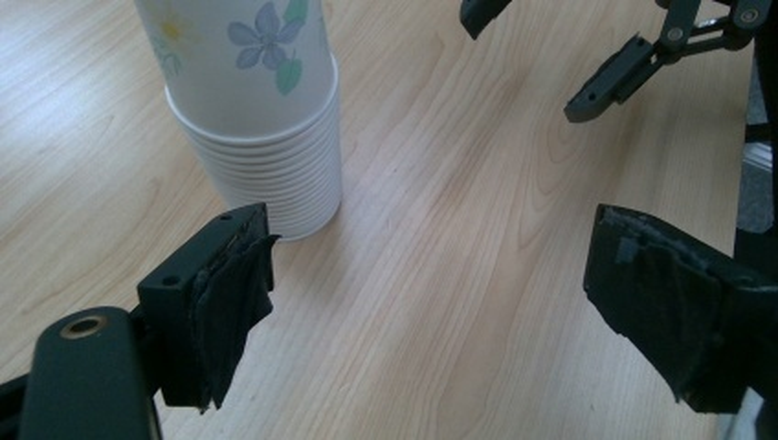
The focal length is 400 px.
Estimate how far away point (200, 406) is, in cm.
7.0
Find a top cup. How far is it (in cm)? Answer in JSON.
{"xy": [241, 50], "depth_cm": 12.4}
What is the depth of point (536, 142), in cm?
28.8
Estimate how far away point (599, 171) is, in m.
0.28
